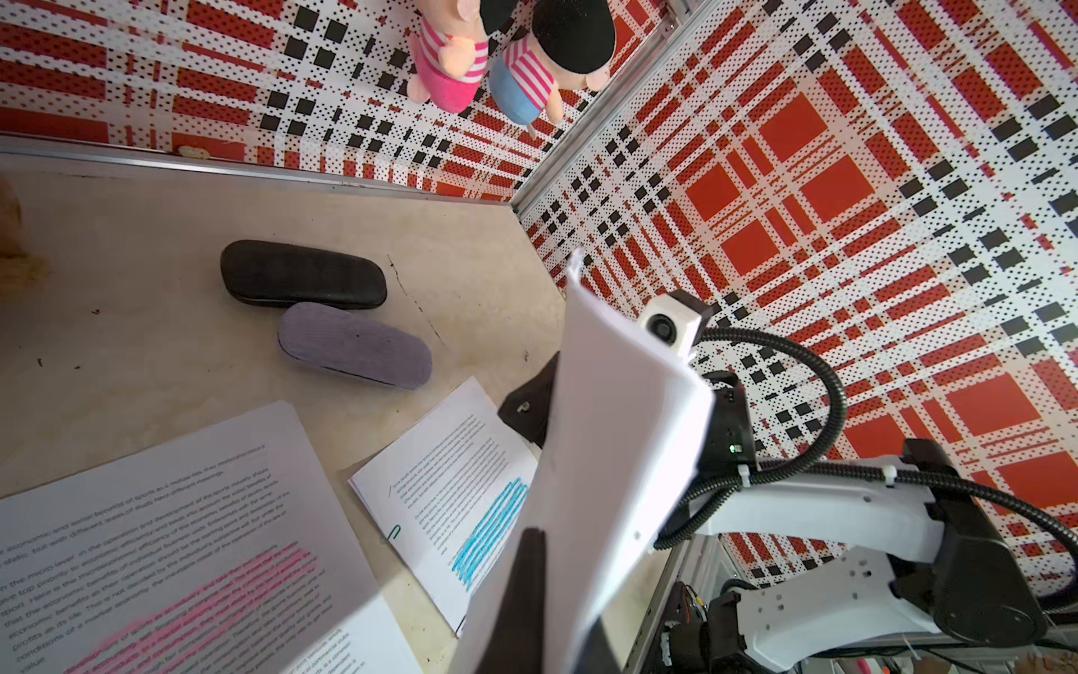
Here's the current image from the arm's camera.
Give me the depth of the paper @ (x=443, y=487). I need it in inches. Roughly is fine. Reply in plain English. From the viewpoint of this photo, the paper @ (x=443, y=487) is 17 in away.
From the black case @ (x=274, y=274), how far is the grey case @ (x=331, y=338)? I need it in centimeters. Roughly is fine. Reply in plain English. The distance from the black case @ (x=274, y=274) to the grey case @ (x=331, y=338) is 8 cm.
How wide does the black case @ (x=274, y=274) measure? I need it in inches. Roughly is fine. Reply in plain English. The black case @ (x=274, y=274) is roughly 2 in across.
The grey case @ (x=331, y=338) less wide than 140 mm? Yep.
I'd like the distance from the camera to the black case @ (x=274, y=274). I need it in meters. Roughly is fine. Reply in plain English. The z-distance from the camera to the black case @ (x=274, y=274) is 0.38 m.
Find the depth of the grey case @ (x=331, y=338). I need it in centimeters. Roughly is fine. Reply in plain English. Along the camera's viewing axis, the grey case @ (x=331, y=338) is 38 cm out.
